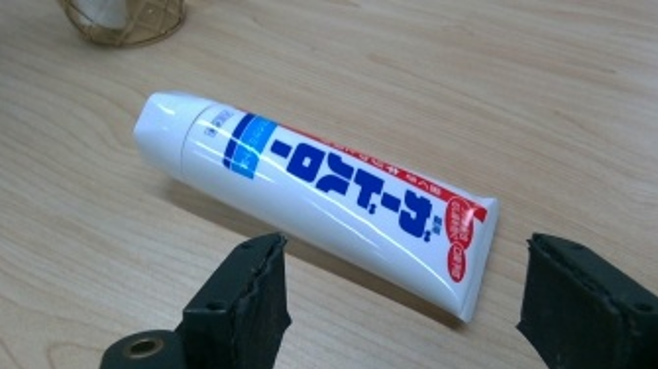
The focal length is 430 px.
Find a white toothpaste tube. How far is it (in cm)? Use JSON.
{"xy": [387, 218], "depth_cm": 16.3}
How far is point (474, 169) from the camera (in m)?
0.211
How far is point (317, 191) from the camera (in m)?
0.164
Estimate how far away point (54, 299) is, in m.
0.166
